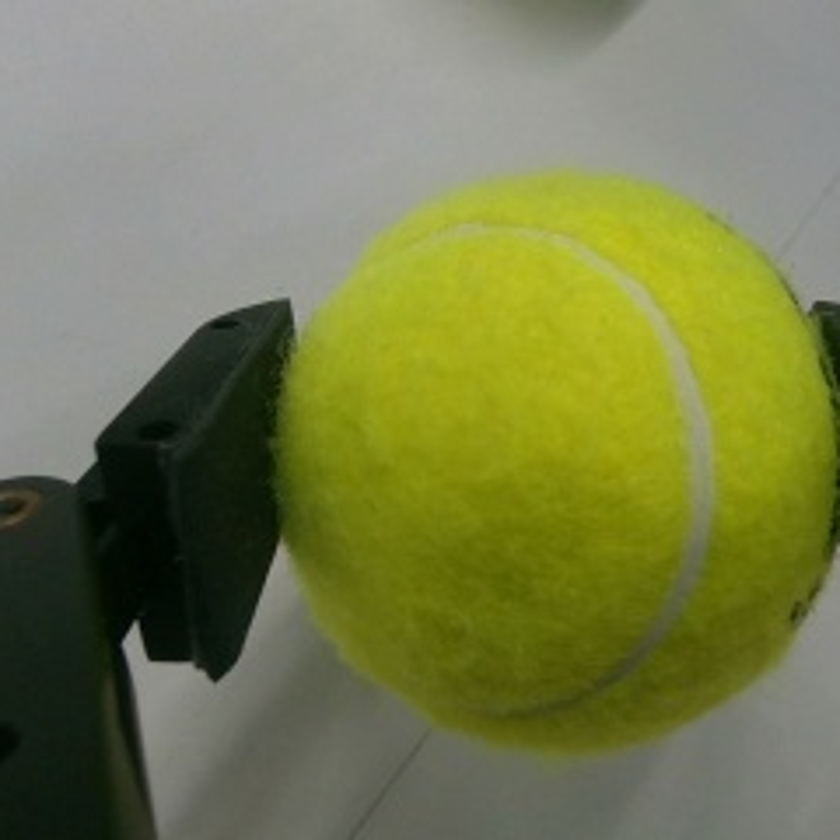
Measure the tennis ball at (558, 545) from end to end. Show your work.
True size ≈ 6.9 cm
Endpoints: (558, 173), (558, 750)
Size in the image = 750 − 173 = 577 px
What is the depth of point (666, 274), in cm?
8.3
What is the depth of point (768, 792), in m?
0.140
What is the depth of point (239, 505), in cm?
8.9
